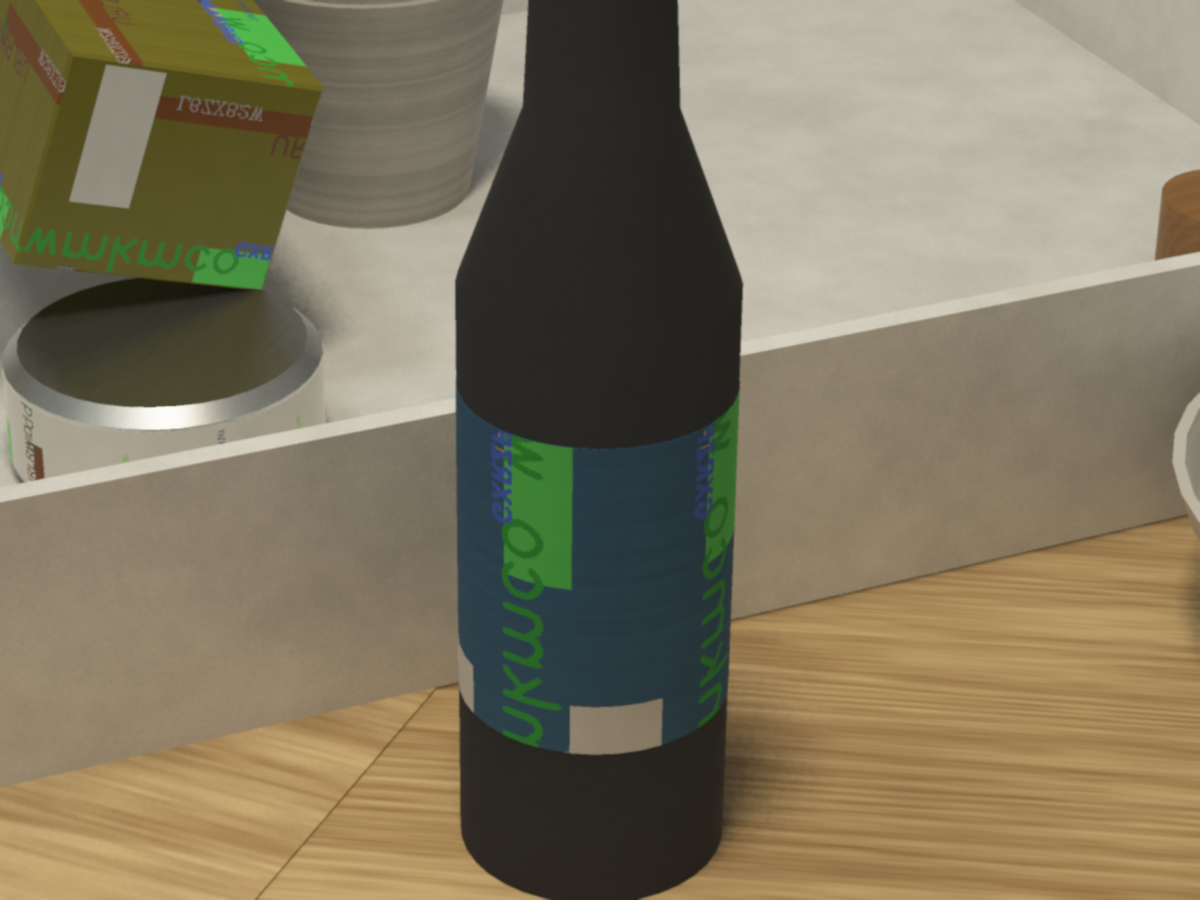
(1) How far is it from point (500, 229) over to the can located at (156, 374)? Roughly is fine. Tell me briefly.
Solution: Roughly 22 centimeters in a straight line.
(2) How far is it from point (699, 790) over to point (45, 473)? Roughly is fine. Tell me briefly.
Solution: Roughly 22 centimeters in a straight line.
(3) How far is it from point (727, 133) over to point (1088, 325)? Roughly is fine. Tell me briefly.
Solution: Roughly 28 centimeters in a straight line.
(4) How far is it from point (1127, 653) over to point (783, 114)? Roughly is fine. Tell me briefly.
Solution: Roughly 33 centimeters in a straight line.
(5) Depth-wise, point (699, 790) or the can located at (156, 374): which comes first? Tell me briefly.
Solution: Point (699, 790), it seems.
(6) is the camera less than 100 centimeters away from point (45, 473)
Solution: Yes.
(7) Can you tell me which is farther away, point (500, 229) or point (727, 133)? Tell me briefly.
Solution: Looks like point (727, 133).
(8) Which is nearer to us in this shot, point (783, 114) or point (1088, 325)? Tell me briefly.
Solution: Should be point (1088, 325).
